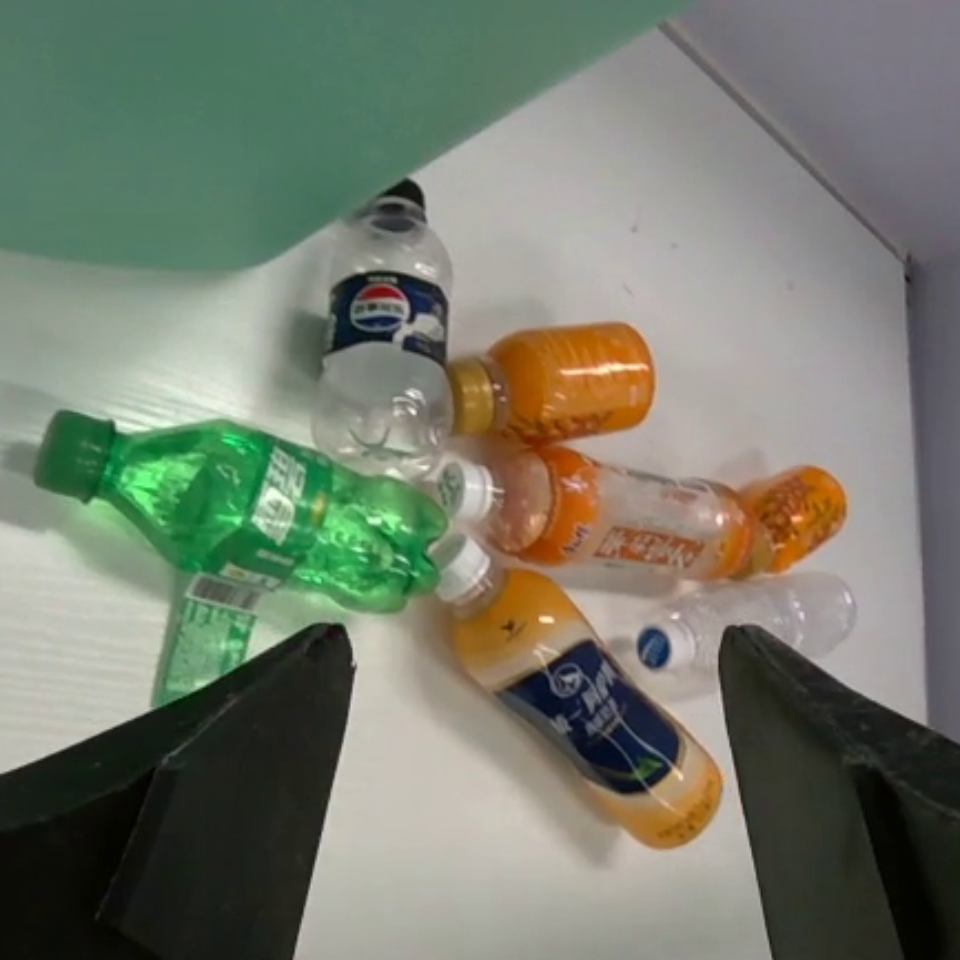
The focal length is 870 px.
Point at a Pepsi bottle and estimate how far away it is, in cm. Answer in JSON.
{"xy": [386, 397], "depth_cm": 37.3}
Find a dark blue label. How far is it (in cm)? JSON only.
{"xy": [584, 703], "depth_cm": 43.6}
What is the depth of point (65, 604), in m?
0.324
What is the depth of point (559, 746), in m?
0.452
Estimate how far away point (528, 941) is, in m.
0.462
